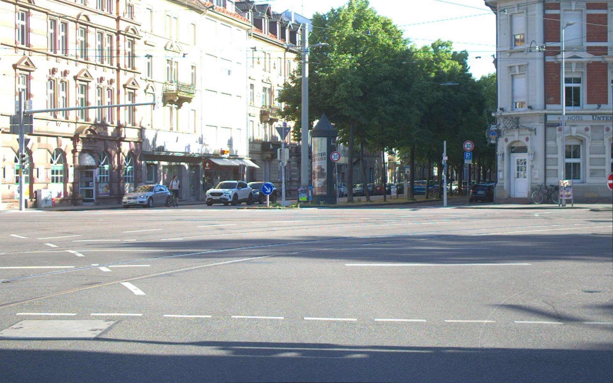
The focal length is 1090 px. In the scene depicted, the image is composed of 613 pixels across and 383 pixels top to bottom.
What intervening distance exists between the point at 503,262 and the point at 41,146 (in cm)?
4852

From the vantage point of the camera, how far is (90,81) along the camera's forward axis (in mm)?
68422

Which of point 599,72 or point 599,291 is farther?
point 599,72

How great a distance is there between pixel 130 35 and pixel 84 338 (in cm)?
6597

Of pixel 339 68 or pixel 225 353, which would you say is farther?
pixel 339 68

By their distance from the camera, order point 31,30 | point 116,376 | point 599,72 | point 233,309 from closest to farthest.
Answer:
point 116,376
point 233,309
point 599,72
point 31,30

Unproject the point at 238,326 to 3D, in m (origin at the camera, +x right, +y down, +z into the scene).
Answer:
(-0.62, 1.30, 10.25)

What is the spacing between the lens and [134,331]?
983 centimetres

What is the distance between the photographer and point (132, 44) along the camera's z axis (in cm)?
7377

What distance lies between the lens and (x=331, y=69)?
6735 cm

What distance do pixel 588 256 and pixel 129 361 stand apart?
12.3 metres

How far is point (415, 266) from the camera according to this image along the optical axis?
16812 millimetres

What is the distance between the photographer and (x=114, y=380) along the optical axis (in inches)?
303

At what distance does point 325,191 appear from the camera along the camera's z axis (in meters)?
65.3

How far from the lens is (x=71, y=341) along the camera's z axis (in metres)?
9.21

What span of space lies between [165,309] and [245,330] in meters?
1.62

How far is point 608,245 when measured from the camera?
69.7ft

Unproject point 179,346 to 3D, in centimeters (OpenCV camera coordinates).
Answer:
(-104, 132, 912)

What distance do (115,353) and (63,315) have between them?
2384mm

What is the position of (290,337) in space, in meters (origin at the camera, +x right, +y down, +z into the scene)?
(-0.12, 1.33, 9.74)

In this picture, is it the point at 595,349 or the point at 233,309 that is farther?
the point at 233,309

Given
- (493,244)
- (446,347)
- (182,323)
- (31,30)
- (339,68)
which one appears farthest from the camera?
(339,68)

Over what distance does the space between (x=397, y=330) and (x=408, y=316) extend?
3.12 feet
